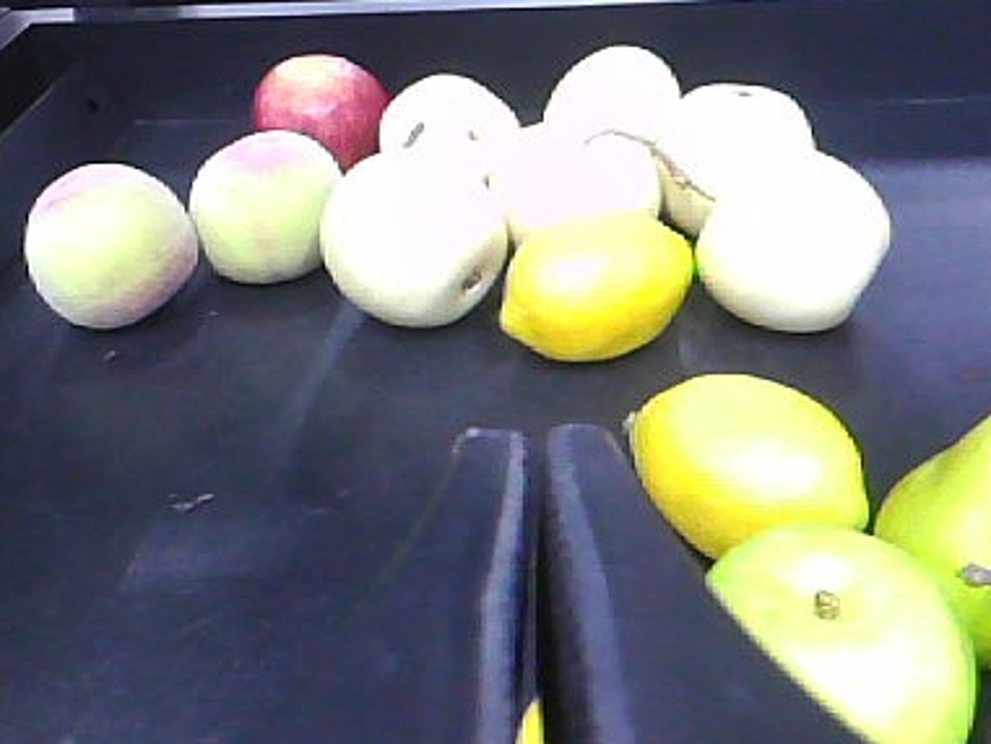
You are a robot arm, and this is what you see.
Tool tip moves 200 mm along its heading. Still short of the lemon at (591, 290) afterwards?
=> yes
The lemon at (591, 290) on the left side of the tool?
=> no
